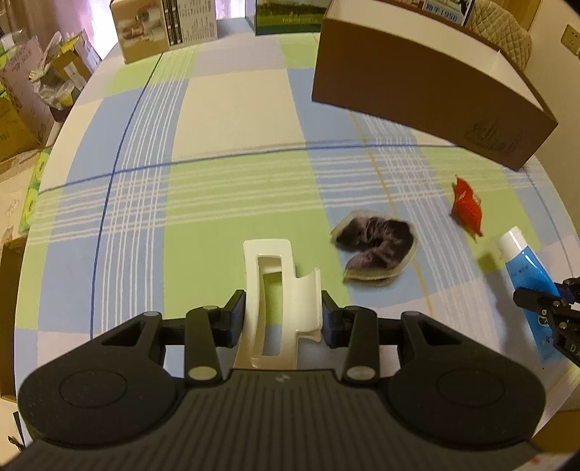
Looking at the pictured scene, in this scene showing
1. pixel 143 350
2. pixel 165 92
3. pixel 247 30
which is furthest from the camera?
pixel 247 30

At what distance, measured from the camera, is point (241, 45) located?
1.293ft

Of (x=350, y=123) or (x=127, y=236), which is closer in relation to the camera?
(x=127, y=236)

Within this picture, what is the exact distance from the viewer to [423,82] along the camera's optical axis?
0.246m

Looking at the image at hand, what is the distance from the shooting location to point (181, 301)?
0.660ft

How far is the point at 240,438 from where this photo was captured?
41 mm

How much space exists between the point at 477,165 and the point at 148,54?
1.873 feet

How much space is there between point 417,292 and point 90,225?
321 mm

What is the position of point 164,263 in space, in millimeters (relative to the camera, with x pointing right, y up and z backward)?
(-101, -27, -215)

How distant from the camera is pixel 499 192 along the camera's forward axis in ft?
0.902

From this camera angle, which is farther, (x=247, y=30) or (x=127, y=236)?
(x=247, y=30)

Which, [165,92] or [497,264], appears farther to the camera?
[165,92]

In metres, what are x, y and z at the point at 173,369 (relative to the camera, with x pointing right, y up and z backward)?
(-0.080, -0.100, -0.169)

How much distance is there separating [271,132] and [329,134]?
66 mm

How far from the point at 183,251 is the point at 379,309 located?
6.74 inches

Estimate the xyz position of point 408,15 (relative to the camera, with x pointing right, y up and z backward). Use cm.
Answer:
(22.7, 39.2, -33.2)

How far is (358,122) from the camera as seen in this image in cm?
30.7

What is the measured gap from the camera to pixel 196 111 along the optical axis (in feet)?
0.999

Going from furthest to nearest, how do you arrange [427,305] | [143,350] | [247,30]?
[247,30]
[427,305]
[143,350]

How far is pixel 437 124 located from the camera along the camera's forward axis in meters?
0.290

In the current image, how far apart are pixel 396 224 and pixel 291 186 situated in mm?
109

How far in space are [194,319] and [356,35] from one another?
11.47 inches

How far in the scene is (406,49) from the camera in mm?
217
